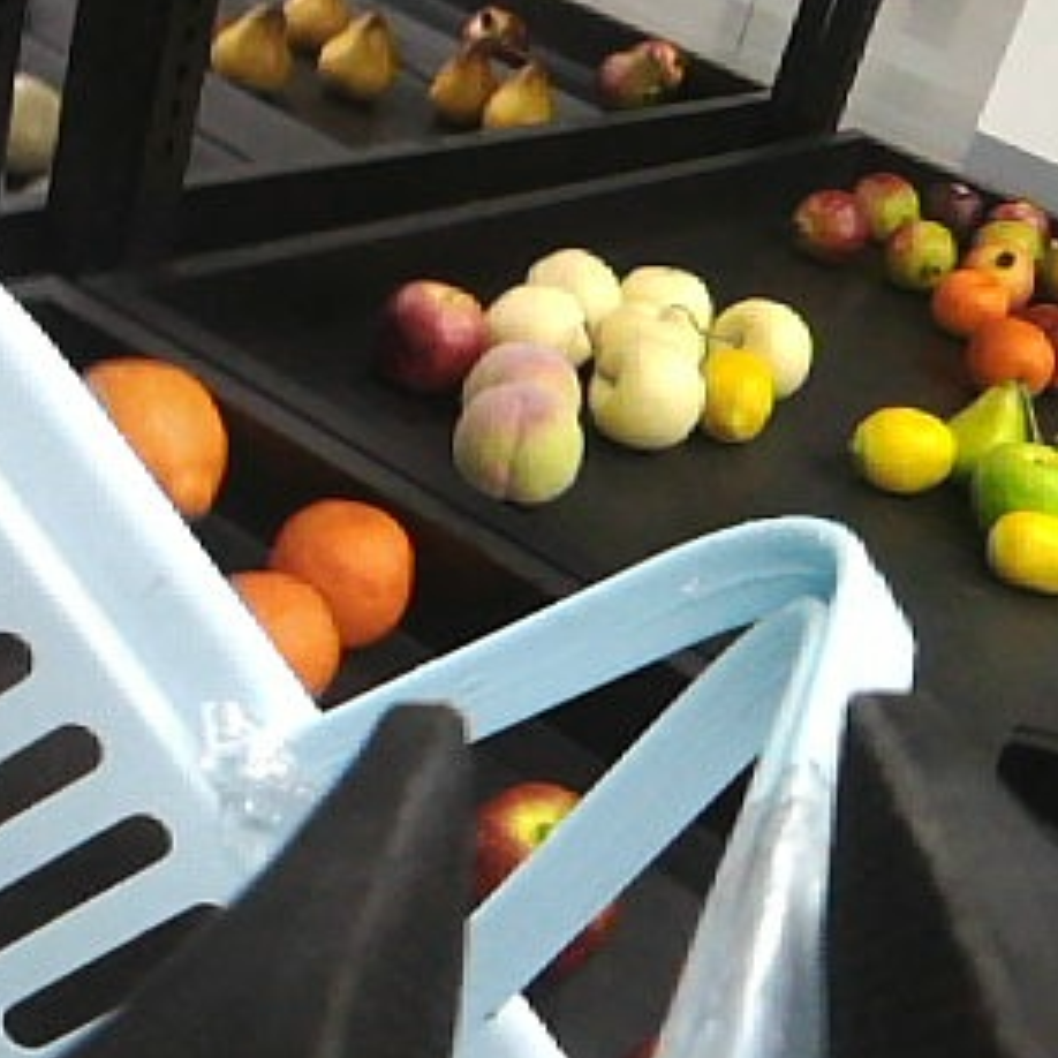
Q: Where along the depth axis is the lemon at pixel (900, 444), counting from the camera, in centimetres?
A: 127.8
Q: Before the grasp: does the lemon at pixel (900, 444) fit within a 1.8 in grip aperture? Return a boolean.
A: False
